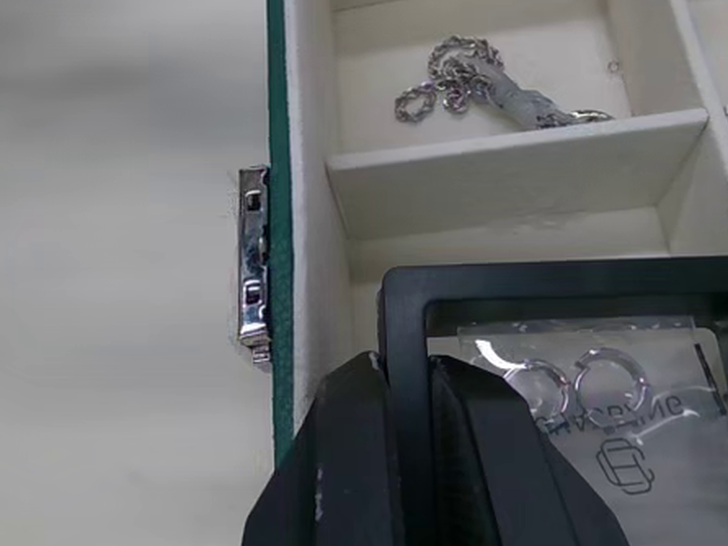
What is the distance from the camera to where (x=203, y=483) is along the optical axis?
0.149 metres

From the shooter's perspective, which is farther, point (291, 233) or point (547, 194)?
point (547, 194)

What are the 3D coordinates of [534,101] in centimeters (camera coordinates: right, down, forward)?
(4.6, -4.5, 17.5)

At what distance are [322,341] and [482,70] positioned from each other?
10.8 centimetres

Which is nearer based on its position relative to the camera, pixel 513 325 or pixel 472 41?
pixel 513 325

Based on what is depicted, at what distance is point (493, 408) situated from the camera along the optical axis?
0.078 meters

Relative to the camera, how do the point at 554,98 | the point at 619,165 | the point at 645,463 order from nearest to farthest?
the point at 645,463 → the point at 619,165 → the point at 554,98

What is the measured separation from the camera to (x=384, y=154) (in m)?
0.137

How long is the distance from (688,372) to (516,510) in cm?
6.1

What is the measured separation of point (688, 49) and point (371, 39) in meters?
0.090

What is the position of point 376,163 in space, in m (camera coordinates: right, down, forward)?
(0.003, -0.022, 0.136)

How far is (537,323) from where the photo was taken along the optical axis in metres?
0.111

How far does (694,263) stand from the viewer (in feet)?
0.348

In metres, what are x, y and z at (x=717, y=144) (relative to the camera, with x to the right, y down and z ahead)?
(0.070, -0.026, 0.130)

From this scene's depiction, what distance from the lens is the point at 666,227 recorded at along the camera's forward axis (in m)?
0.150

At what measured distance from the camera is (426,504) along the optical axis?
0.280 feet

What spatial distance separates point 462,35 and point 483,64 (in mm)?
14

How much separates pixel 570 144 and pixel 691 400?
0.058 metres

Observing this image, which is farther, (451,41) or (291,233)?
(451,41)

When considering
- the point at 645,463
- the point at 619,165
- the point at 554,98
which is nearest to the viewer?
the point at 645,463

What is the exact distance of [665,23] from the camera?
0.151 meters

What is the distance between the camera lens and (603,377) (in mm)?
108

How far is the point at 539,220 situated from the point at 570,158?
2.3 centimetres
